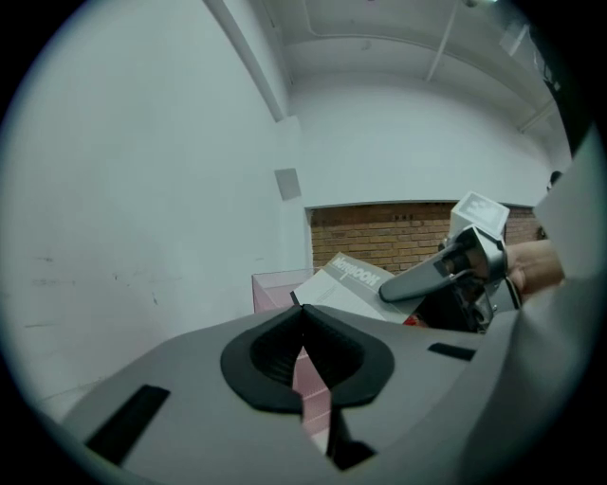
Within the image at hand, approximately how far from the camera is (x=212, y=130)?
1.155ft

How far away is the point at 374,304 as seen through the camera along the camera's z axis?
0.144 meters

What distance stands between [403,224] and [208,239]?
4.082 feet

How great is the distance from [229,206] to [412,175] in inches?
46.74

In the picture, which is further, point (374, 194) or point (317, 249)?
point (317, 249)

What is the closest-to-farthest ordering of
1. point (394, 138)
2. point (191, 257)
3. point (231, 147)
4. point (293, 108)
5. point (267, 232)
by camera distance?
point (191, 257), point (231, 147), point (267, 232), point (394, 138), point (293, 108)

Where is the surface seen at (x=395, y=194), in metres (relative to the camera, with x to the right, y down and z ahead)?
(0.649, -0.321, 0.881)

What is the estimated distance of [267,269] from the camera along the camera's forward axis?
0.714 metres

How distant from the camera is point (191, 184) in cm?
30.2

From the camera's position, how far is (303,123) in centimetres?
101.4

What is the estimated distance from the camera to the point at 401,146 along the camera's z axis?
0.866 metres

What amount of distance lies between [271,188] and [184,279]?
687 millimetres

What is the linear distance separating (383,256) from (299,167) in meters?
0.907

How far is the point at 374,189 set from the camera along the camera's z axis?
2.986ft

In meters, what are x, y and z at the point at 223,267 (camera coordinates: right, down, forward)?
(-0.249, 0.087, 0.413)

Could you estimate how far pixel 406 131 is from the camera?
2.806 ft

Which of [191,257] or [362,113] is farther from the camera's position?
[362,113]
